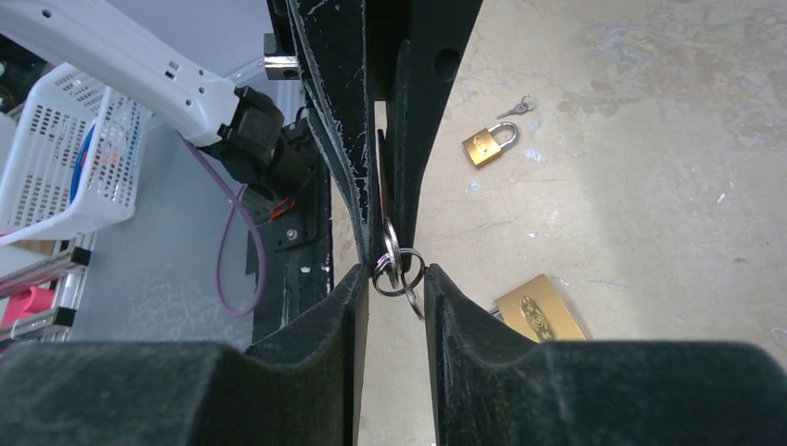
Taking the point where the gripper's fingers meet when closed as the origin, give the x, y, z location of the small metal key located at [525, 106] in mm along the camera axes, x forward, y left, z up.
(287, -137, 149)
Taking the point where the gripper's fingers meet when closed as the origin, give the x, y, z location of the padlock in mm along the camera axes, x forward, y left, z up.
(282, -88, 102)
